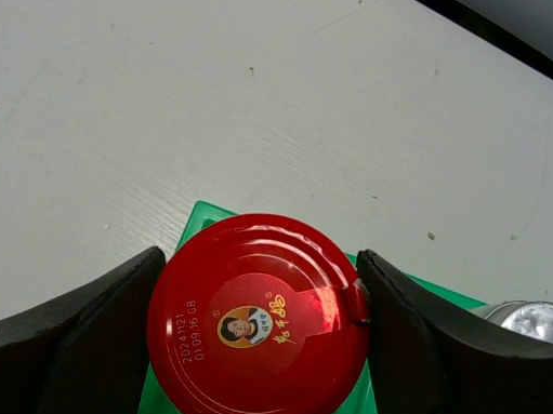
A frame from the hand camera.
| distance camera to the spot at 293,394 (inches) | 4.2 |
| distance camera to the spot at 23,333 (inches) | 2.9 |
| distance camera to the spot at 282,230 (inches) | 4.8 |
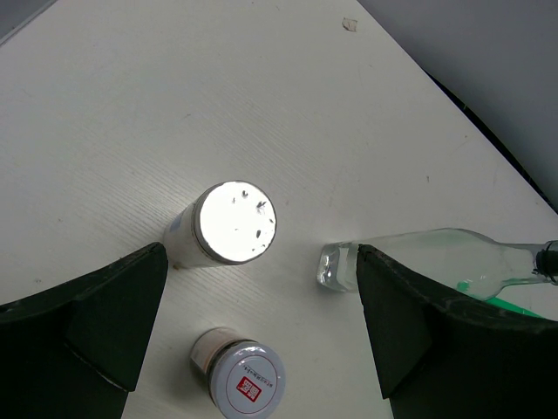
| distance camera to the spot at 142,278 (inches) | 4.8 |
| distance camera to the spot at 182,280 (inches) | 14.0 |
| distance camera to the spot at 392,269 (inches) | 4.4 |
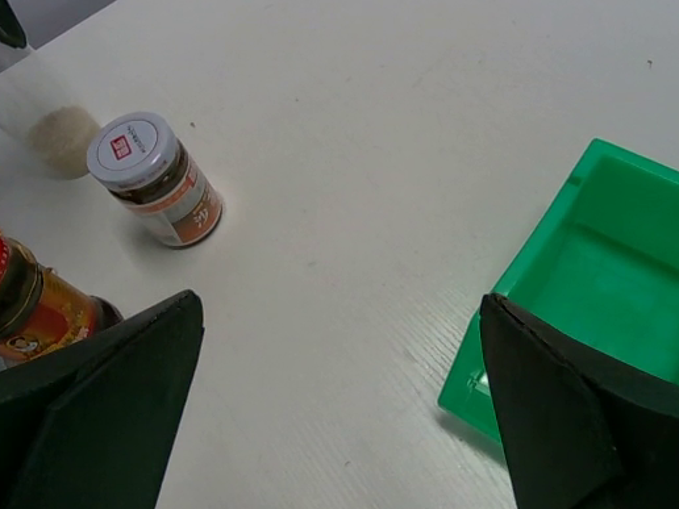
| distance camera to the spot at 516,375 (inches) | 4.5 |
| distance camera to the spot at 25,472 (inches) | 3.0 |
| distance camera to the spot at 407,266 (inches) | 14.8 |
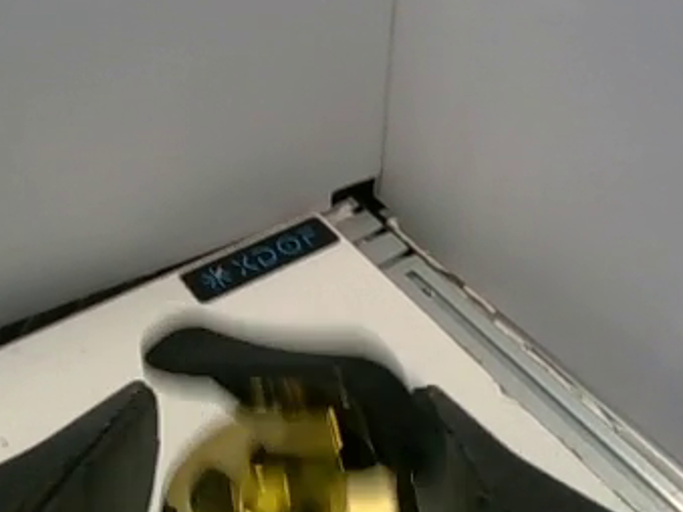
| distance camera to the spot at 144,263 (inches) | 21.2 |
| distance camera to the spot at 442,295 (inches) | 21.9 |
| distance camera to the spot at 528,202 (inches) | 19.6 |
